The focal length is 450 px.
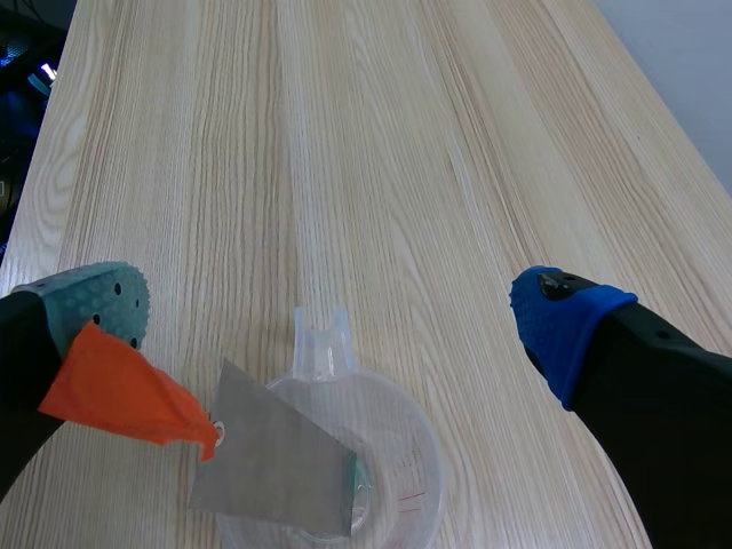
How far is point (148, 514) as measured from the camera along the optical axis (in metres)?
0.242

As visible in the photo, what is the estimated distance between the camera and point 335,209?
14.06 inches

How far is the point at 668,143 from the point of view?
436mm

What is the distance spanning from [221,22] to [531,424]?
47.3 cm

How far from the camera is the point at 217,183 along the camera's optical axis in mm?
358

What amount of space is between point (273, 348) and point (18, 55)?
2.845 ft

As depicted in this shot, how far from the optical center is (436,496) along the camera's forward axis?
0.183 meters

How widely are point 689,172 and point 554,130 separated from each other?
133 millimetres

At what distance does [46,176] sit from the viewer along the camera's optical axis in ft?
1.129

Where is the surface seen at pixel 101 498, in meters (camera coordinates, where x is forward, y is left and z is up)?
(0.244, 0.150, -0.125)

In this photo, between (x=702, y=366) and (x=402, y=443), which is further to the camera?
(x=402, y=443)

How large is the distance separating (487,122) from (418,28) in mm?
154

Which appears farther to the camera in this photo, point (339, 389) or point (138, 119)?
point (138, 119)

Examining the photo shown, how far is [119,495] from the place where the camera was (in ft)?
0.804

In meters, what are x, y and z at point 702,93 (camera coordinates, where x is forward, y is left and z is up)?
(0.589, -0.441, 0.239)

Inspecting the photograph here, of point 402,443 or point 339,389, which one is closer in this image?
point 339,389

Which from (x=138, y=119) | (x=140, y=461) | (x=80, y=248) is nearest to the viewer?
(x=140, y=461)

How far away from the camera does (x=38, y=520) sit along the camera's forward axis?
23.6cm

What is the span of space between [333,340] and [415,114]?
274 mm

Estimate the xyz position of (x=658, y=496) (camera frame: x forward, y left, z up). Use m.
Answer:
(0.074, -0.048, -0.038)

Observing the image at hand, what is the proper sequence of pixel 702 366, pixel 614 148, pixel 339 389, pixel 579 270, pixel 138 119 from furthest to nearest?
pixel 614 148
pixel 138 119
pixel 579 270
pixel 339 389
pixel 702 366

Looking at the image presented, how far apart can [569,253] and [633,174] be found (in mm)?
123

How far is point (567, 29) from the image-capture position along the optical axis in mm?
518
